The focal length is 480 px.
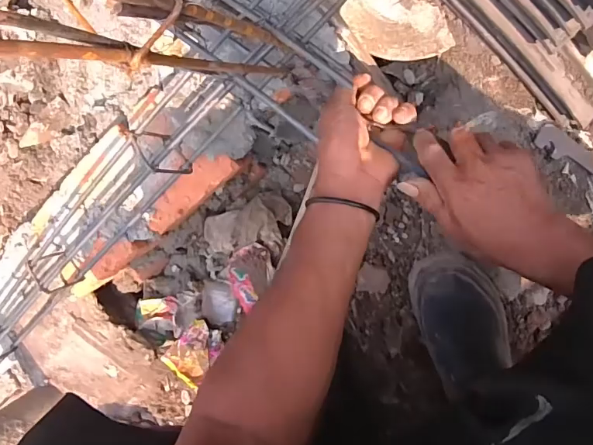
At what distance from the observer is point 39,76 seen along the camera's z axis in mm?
725

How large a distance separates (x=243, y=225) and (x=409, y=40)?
35.0 centimetres

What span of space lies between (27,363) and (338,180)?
0.747m

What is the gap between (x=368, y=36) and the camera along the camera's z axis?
0.563m

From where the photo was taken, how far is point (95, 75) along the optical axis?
0.726 meters

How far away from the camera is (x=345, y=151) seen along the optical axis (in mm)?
411

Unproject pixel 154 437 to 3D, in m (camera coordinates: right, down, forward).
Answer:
(-0.134, 0.214, 0.420)

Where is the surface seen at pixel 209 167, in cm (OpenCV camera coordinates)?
(-11.2, -7.0, 60.3)

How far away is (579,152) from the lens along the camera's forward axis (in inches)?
20.17

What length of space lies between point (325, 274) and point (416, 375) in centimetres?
31.9

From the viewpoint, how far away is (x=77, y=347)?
754 millimetres

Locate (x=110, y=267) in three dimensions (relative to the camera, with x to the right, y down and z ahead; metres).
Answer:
(-0.281, 0.072, 0.684)

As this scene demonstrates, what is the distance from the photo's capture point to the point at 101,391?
2.567 ft

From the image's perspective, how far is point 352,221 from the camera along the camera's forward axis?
404mm

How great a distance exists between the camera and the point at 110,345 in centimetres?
75.8
